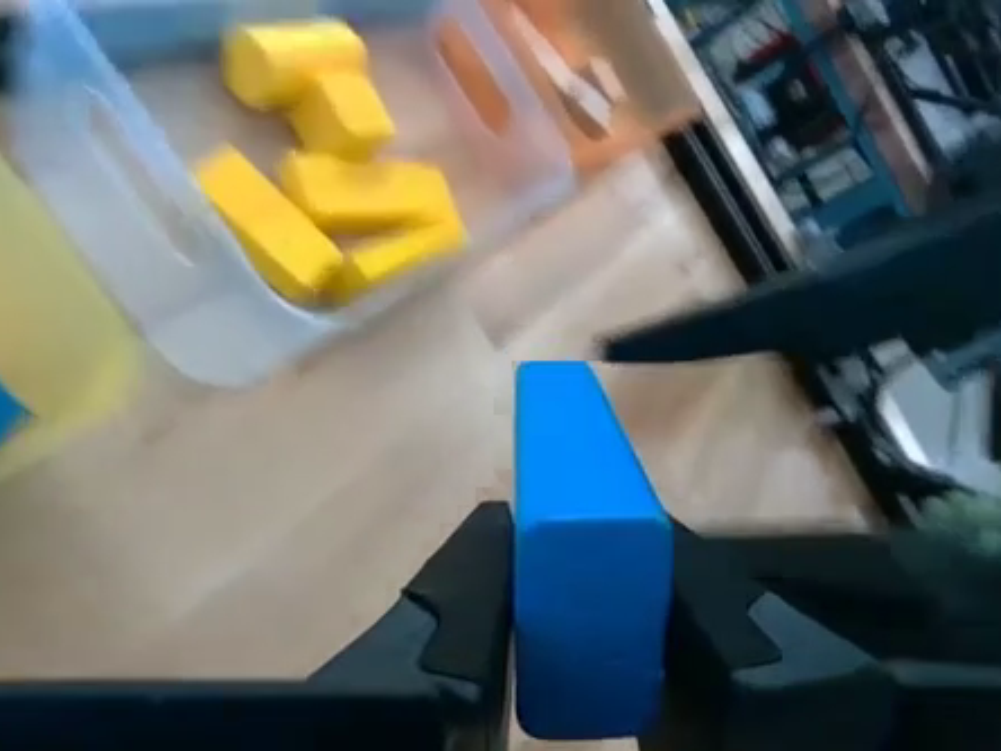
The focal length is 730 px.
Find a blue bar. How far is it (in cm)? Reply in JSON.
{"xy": [582, 553], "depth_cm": 7.2}
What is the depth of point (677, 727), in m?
0.07
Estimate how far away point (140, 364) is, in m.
0.26
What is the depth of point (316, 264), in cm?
30.0
